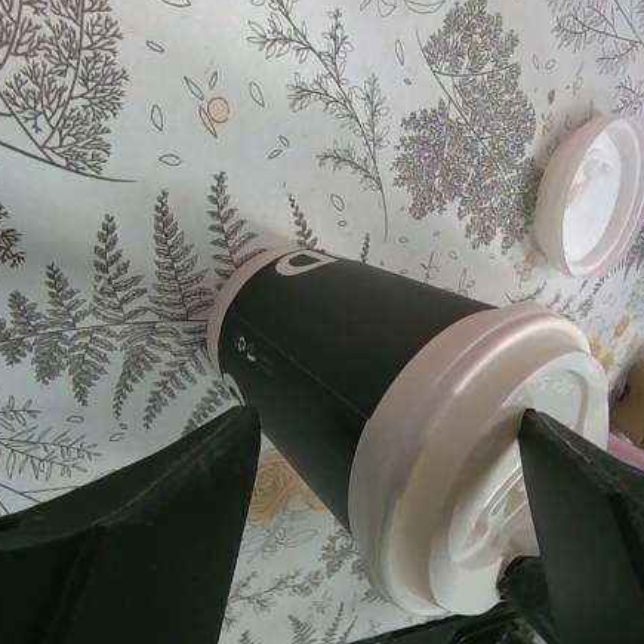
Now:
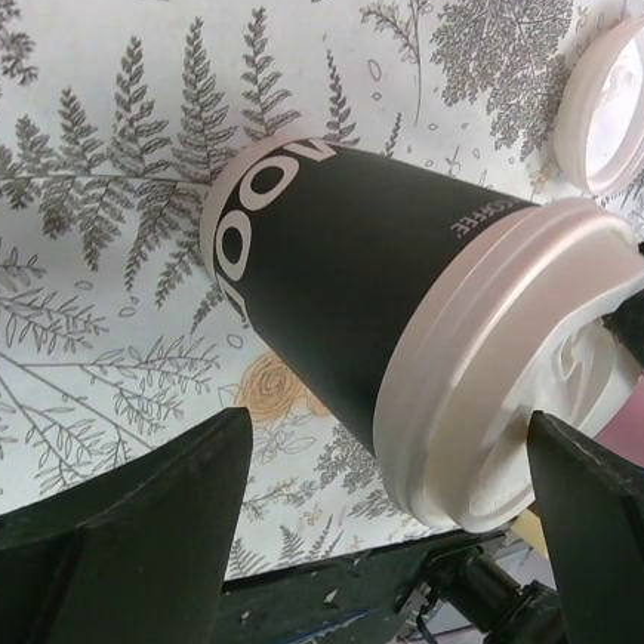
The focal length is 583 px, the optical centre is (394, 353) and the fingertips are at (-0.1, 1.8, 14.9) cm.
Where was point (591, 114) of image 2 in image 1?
[564, 207]
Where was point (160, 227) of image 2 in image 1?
[143, 362]
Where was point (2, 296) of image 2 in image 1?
[1, 437]
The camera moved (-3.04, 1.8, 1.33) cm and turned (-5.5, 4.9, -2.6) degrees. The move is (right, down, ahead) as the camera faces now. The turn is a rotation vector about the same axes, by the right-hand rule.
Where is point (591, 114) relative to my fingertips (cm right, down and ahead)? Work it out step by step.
Same point in image 1: (564, 207)
Lens distortion: small
Without the rotation = (564, 207) rotated by (5.5, -4.9, 2.6) degrees = (523, 157)
Disparity in x = 523 - 591 = -68 px
Pixels from centre = 523 - 394 = 129 px
Depth = (focal length × move right - pixels from centre × move ahead) / disparity = (583 × (-3.04) - 129 × 1.33) / (-68) = (-1772.32 - 171.57) / (-68) = -1943.89 / (-68) = 28.6 cm
Right of the camera = (x - centre x) × depth / focal length = (591 - 394) × 28.6 / 583 = 9.7 cm
Down from the camera = (y - centre y) × depth / focal length = (114 - 353) × 28.6 / 583 = -11.7 cm
Offset = (right, down, depth) - fingertips = (9.7, -11.7, 28.6) - (-0.1, 1.8, 14.9) = (9.8, -13.5, 13.7) cm
Between the fingers? no
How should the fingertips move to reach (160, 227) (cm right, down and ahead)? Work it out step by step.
Same point in image 1: (143, 362)
Lens distortion: small
Without the rotation = (143, 362) rotated by (5.5, -4.9, 2.6) degrees = (81, 292)
Disparity in x = 81 - 160 = -79 px
Pixels from centre = 81 - 394 = -313 px
Depth = (focal length × move right - pixels from centre × move ahead) / disparity = (583 × (-3.04) - (-313) × 1.33) / (-79) = (-1772.32 - (-416.29)) / (-79) = -1356.03 / (-79) = 17.2 cm
Right of the camera = (x - centre x) × depth / focal length = (160 - 394) × 17.2 / 583 = -6.9 cm
Down from the camera = (y - centre y) × depth / focal length = (227 - 353) × 17.2 / 583 = -3.7 cm
Offset = (right, down, depth) - fingertips = (-6.9, -3.7, 17.2) - (-0.1, 1.8, 14.9) = (-6.8, -5.5, 2.3) cm
Between the fingers? no
